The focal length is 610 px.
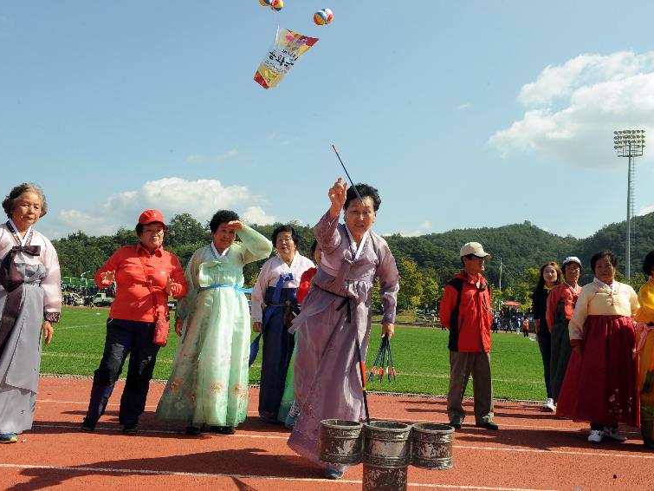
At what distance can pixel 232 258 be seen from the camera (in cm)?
637

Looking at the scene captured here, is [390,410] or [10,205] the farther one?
[390,410]

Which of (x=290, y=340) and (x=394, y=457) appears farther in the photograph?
(x=290, y=340)

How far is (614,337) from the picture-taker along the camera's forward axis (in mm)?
6440

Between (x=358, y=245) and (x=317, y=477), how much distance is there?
69.7 inches

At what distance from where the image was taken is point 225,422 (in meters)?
5.93

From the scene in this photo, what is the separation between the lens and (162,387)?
954 cm

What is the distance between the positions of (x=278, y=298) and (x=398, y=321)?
2061 inches

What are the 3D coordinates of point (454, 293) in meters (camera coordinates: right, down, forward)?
(1.47, 0.56, 7.09)

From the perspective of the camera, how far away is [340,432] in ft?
12.2

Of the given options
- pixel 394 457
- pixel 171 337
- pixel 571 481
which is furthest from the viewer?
pixel 171 337

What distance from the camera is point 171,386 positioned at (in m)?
6.08

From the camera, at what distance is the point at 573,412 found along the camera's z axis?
256 inches

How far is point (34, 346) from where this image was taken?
5.44 meters

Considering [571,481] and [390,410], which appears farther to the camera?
[390,410]

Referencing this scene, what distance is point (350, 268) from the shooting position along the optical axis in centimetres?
476

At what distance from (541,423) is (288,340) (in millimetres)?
3342

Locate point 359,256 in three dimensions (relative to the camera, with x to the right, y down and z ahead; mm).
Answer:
(250, 85, 4776)

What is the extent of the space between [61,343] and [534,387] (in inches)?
461

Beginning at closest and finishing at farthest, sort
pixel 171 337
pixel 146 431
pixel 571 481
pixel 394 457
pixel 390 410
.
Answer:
1. pixel 394 457
2. pixel 571 481
3. pixel 146 431
4. pixel 390 410
5. pixel 171 337

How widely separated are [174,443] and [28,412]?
1.29m

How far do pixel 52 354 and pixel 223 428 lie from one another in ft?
28.1

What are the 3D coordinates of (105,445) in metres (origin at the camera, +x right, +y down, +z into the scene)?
(-1.88, 1.69, 5.20)
